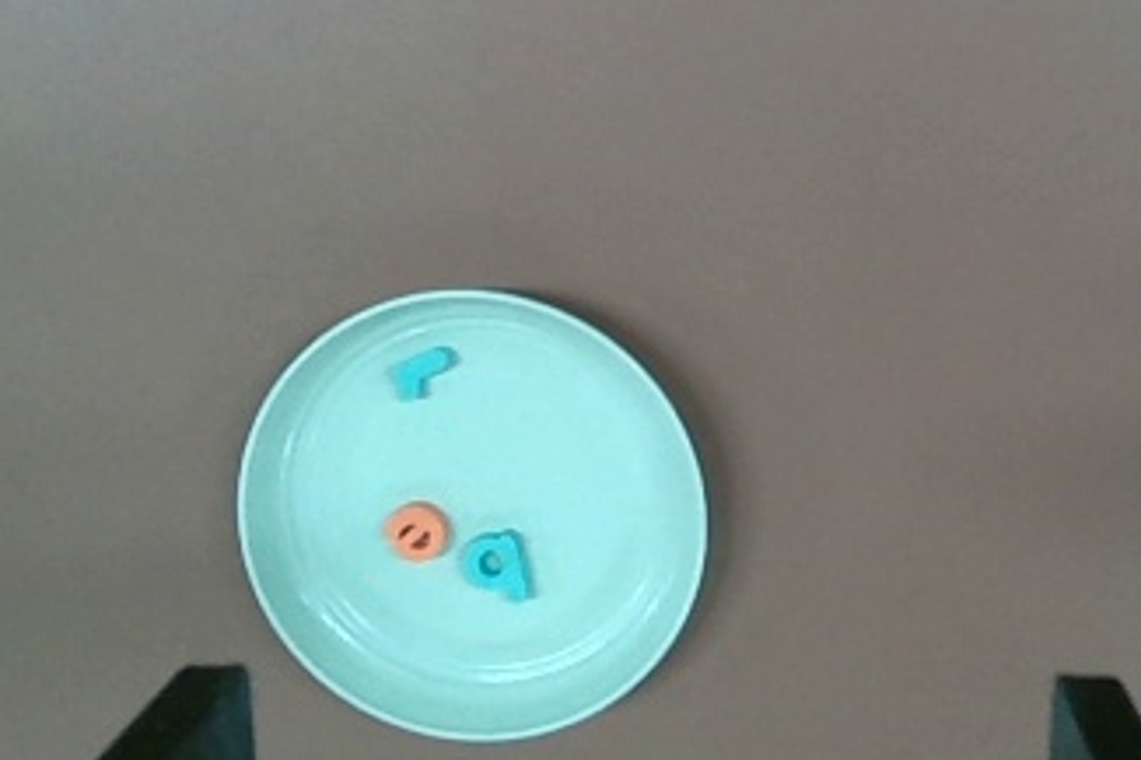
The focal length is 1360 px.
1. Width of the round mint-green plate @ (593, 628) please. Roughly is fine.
8 inches
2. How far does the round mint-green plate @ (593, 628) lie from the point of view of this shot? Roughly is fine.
23 inches
